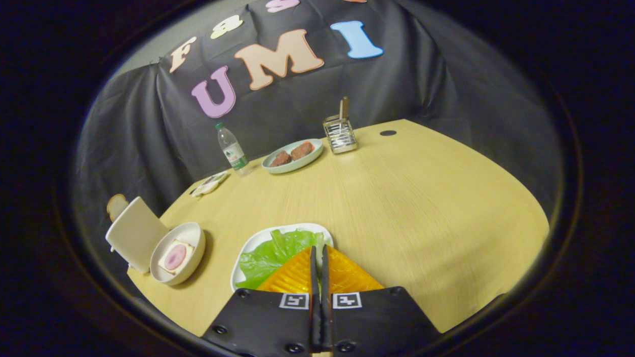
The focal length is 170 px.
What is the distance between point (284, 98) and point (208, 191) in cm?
60.8

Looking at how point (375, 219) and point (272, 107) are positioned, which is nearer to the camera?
point (375, 219)

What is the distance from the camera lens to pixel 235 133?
33.79 inches

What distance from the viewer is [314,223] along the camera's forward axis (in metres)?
0.248

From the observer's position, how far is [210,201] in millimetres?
489

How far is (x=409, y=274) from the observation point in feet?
0.402

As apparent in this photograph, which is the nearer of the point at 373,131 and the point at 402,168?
the point at 402,168

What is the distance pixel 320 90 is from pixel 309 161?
488 millimetres

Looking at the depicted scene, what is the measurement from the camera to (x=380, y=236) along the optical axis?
185 millimetres

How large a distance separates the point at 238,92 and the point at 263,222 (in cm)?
83.5

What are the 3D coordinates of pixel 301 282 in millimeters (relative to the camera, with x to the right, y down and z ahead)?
(-11, 77, 87)

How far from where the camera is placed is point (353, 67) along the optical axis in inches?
23.61

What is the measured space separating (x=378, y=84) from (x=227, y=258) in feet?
2.859

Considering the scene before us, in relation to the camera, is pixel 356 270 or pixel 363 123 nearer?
pixel 356 270

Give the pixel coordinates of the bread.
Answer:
(175, 256)

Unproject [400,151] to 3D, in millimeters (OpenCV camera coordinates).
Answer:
(208, -81, 375)

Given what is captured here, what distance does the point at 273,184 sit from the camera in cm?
43.7

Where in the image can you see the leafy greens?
(274, 254)

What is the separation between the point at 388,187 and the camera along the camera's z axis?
270mm
